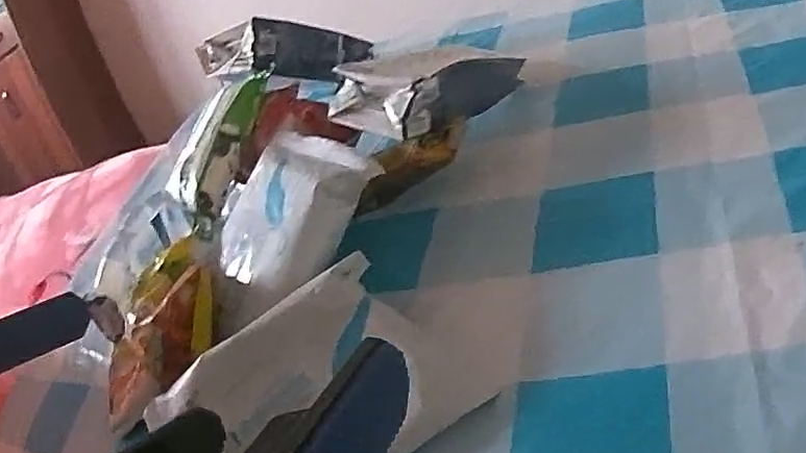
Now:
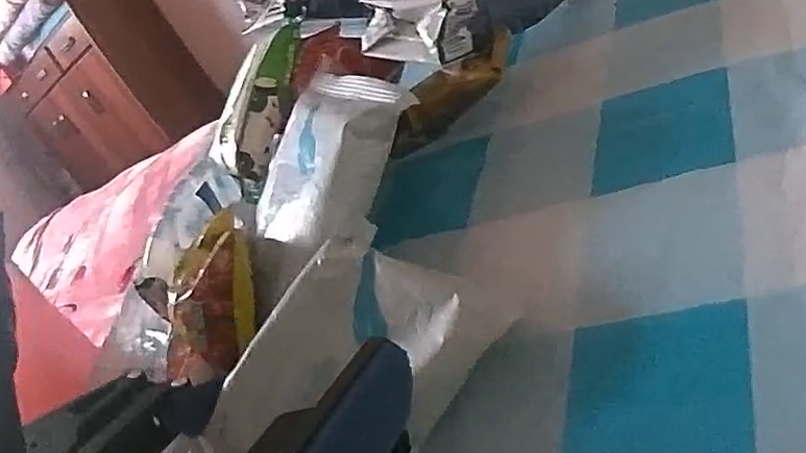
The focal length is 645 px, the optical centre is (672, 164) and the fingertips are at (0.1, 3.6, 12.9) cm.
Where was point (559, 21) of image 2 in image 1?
[504, 112]
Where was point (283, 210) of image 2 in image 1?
[247, 253]
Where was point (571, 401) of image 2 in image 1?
[516, 441]
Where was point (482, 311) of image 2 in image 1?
[433, 362]
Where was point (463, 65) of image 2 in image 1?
[420, 142]
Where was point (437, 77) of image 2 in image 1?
[394, 150]
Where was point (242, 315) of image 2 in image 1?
[198, 346]
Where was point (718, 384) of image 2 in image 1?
[644, 431]
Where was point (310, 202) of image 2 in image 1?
[277, 250]
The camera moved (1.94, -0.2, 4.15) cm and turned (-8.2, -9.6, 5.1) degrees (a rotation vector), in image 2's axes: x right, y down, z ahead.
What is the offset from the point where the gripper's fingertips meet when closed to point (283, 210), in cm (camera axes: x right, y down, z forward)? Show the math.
In image 1: (247, 253)
Lens distortion: too large to triangulate
Estimated depth ~ 24.4 cm
Right of the camera ~ -17.0 cm
Down from the camera ~ 2.1 cm
From the fingertips = (right, down, depth) - fingertips = (-17.0, 2.1, 24.4) - (0.1, 3.6, 12.9) = (-17.1, -1.5, 11.5) cm
Between the fingers? no
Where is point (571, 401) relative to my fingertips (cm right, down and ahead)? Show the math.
In image 1: (516, 441)
Lens distortion: too large to triangulate
Estimated depth ~ 18.4 cm
Right of the camera ~ -3.1 cm
Down from the camera ~ 7.2 cm
From the fingertips = (right, down, depth) - fingertips = (-3.1, 7.2, 18.4) - (0.1, 3.6, 12.9) = (-3.2, 3.6, 5.5) cm
Between the fingers? no
